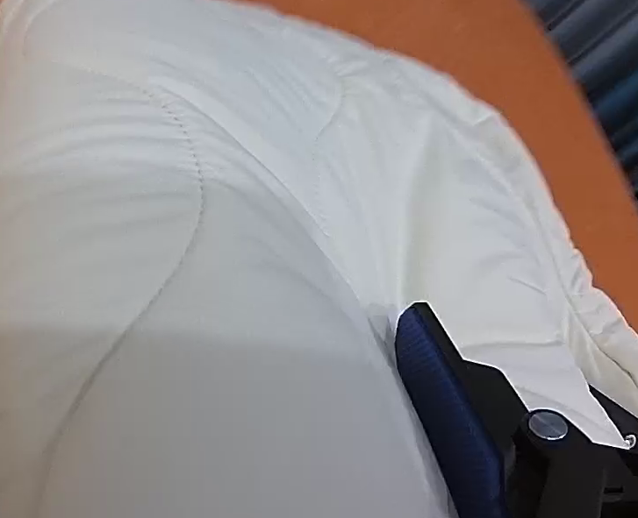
1. How much distance lies between pixel (591,57) and pixel (566,90), point to point (metres)? Return JSON.
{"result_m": 0.654}
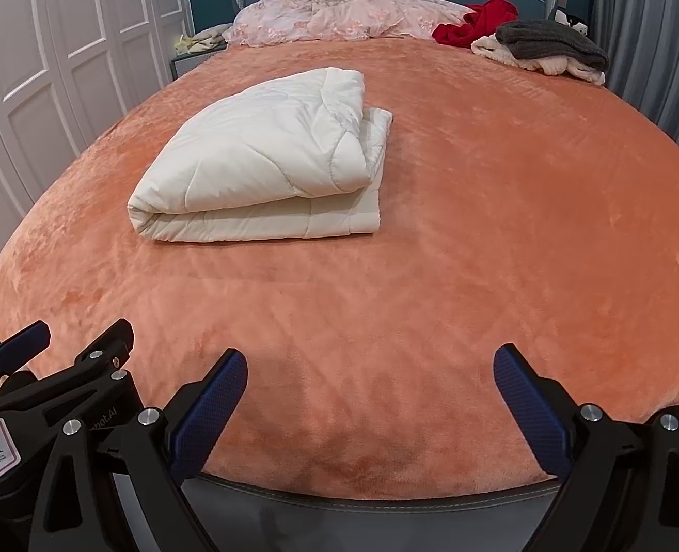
2. How much distance lies between pixel (255,12) and pixel (400,248), point to point (metres)? Return JSON.
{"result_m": 1.610}
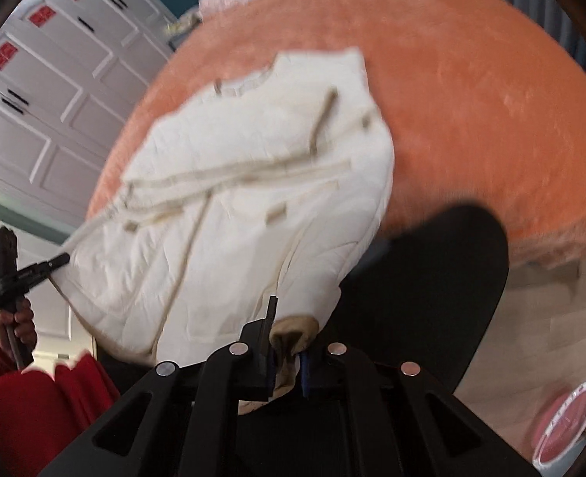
3. How much distance lies between pixel (410,149) and pixel (379,85), point to point (metres)? Return JSON.
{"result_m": 0.146}
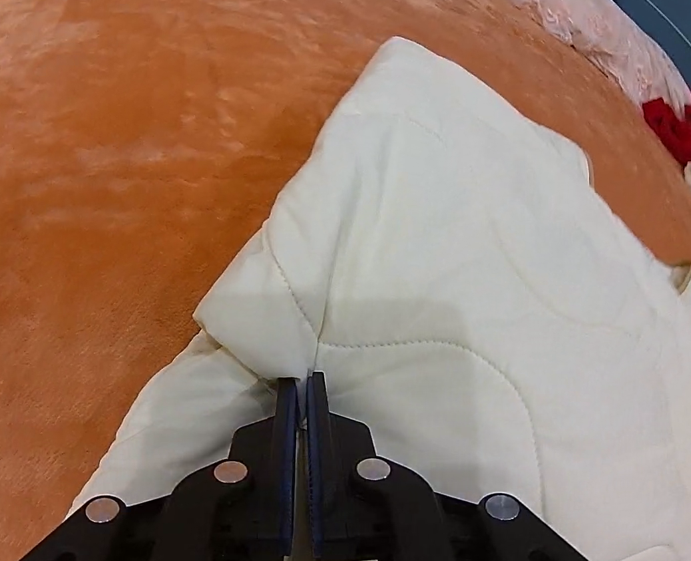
4. How much distance lies between pixel (50,493) and pixel (560,511), point to point (metres)? Return JSON.
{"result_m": 0.182}
